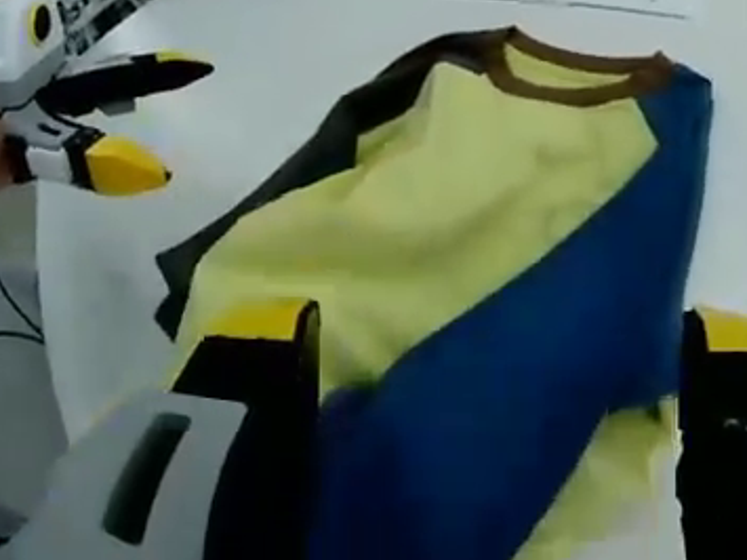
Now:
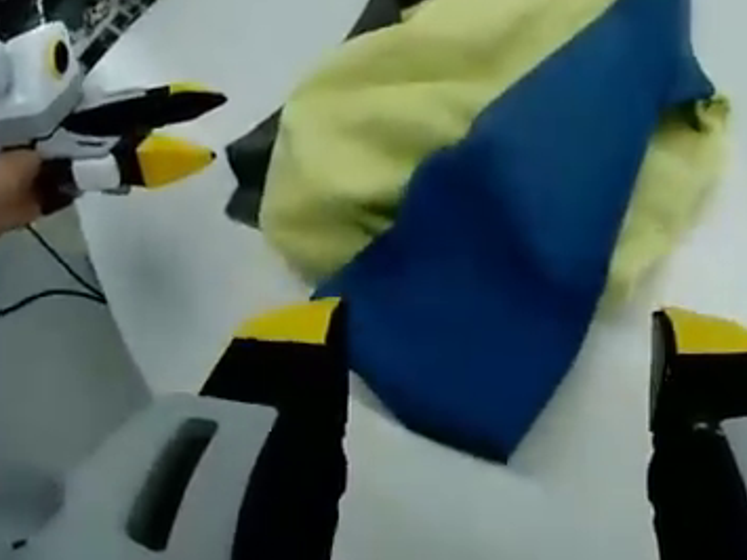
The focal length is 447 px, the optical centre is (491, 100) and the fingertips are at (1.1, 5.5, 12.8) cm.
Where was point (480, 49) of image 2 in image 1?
[434, 240]
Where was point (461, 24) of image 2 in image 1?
[416, 197]
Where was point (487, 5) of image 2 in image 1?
[457, 165]
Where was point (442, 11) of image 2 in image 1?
[397, 173]
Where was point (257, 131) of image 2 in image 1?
[188, 246]
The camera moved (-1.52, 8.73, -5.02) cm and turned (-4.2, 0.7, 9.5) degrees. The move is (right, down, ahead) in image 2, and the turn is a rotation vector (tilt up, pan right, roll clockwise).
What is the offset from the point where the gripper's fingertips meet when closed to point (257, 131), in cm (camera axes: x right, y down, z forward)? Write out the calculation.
Match in image 1: (188, 246)
Lens distortion: too large to triangulate
Depth ≈ 27.7 cm
Right of the camera ≈ -16.1 cm
Down from the camera ≈ 2.1 cm
Offset = (right, down, depth) - fingertips = (-16.1, 2.1, 27.7) - (1.1, 5.5, 12.8) = (-17.2, -3.4, 14.9) cm
Between the fingers? no
